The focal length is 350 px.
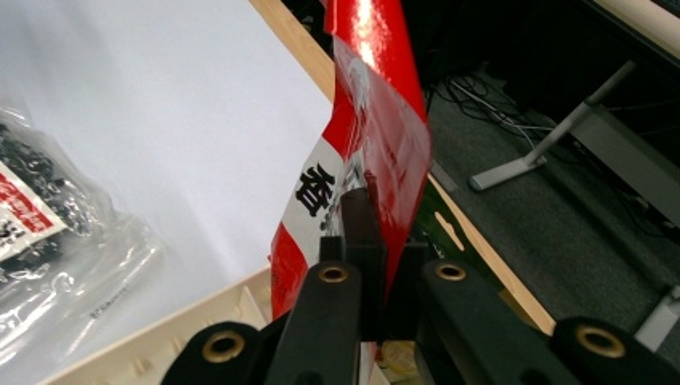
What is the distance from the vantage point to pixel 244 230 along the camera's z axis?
32.9cm

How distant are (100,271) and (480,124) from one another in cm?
178.6

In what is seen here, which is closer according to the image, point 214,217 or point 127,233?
point 127,233

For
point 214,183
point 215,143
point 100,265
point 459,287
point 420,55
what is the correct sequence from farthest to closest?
point 420,55 > point 215,143 > point 214,183 > point 100,265 > point 459,287

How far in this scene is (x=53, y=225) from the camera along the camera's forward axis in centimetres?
26.8

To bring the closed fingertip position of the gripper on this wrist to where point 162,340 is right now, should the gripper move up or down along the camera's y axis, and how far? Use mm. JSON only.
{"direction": "down", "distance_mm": 94}

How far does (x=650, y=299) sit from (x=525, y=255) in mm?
548

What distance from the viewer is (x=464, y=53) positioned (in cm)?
177.1

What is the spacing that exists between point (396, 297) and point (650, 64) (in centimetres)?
103.4

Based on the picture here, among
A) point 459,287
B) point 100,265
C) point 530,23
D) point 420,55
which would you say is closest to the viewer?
point 459,287

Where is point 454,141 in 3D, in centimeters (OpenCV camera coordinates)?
(53.7, -23.5, 162.8)

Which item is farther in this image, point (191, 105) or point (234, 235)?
point (191, 105)

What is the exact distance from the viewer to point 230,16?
522 mm

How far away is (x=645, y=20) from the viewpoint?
31.03 inches

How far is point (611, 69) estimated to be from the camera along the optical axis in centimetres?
151.9

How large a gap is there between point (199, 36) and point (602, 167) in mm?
2004

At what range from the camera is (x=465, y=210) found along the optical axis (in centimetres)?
139.2

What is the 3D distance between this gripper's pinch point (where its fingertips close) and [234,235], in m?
0.240

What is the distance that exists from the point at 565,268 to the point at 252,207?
1420 millimetres

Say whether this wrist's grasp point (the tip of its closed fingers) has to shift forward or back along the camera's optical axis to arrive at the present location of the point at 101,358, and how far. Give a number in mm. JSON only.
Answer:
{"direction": "forward", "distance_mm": 90}

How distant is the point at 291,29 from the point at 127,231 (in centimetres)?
41.8

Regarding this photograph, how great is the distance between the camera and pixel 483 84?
1.997 m

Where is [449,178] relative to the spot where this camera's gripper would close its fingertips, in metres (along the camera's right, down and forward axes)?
(0.459, -0.064, 1.366)

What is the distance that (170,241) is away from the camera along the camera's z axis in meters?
0.304

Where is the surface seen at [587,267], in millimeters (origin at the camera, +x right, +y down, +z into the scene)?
(993, 299, 1384)

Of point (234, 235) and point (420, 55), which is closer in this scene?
point (234, 235)

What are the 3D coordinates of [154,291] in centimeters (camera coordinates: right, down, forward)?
(-14.8, 7.9, 27.7)
